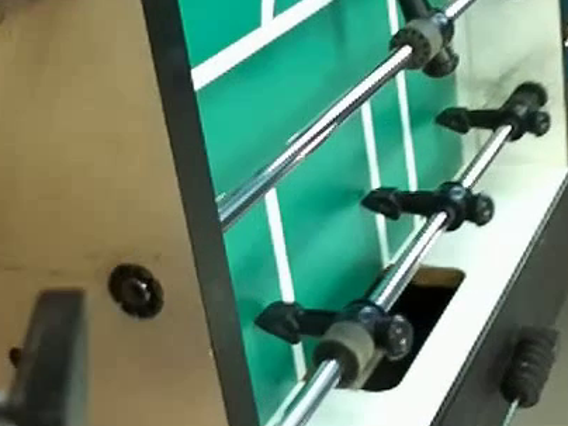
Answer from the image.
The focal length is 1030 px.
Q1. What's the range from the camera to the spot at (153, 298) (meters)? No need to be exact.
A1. 0.44 meters

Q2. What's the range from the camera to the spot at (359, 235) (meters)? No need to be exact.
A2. 0.94 meters

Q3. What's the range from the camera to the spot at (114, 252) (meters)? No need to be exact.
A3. 0.44 meters

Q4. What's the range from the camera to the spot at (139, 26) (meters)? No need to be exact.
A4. 0.40 meters

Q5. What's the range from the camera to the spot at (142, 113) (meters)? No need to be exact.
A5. 0.41 meters

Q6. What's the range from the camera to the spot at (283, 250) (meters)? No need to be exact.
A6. 0.80 meters

